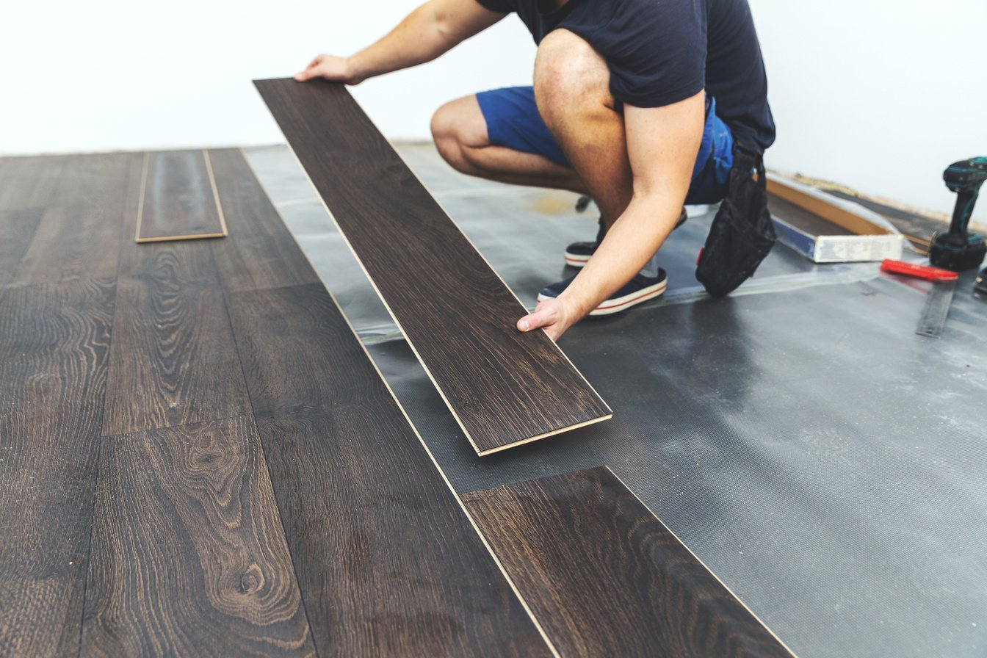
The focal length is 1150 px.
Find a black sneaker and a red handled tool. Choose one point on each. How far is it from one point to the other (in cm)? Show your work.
Black sneaker: at (619, 297), depth ≈ 231.2 cm
Red handled tool: at (917, 270), depth ≈ 253.1 cm
Difference across the image ≈ 68.3 cm
Depth difference = 253.1 - 231.2 = 21.9 cm
Straight-line distance = √(difference across the image² + depth difference²) = √(68.3² + 21.9²) = 71.7 cm
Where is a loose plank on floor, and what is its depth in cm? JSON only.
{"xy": [430, 277], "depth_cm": 210.0}
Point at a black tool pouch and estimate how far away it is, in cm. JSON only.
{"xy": [737, 227], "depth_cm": 231.3}
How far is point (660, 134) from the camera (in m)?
2.014
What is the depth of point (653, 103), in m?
2.004
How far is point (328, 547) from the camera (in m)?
1.625
